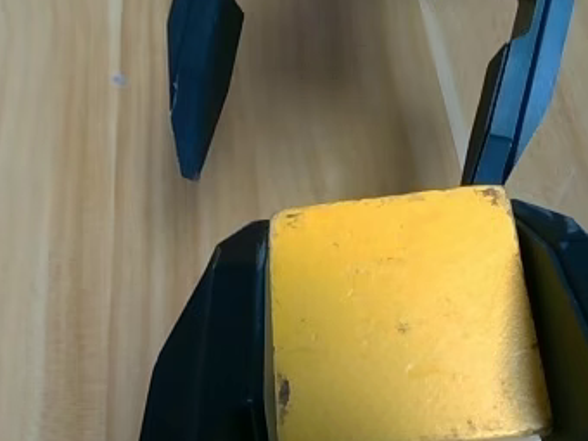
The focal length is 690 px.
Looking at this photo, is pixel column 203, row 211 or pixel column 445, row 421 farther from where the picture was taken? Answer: Pixel column 203, row 211
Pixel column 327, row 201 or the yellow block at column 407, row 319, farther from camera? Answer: Pixel column 327, row 201
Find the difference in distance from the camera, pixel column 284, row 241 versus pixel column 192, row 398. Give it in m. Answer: 0.033 m
